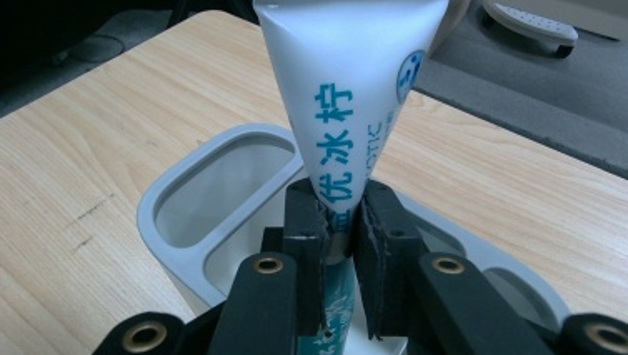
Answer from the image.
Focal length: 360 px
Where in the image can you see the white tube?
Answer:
(352, 85)
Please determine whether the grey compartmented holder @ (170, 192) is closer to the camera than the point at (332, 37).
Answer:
No
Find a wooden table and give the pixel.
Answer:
(44, 152)
